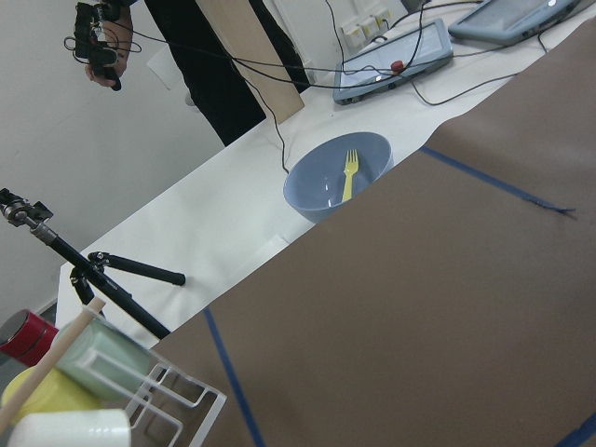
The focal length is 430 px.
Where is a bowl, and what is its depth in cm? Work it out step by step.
Position in the image: (313, 186)
Opposite edges: (290, 205), (382, 136)
Apparent size = √((382 − 290)² + (205 − 136)²) = 115 px
Physical size ≈ 19.2 cm
Depth = focal length × physical size / apparent size = 430 × 19.2 / 115 = 71.8 cm
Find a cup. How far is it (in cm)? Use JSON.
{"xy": [96, 427], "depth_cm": 38.9}
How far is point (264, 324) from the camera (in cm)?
54.4
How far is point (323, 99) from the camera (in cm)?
115.1
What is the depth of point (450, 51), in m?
0.961
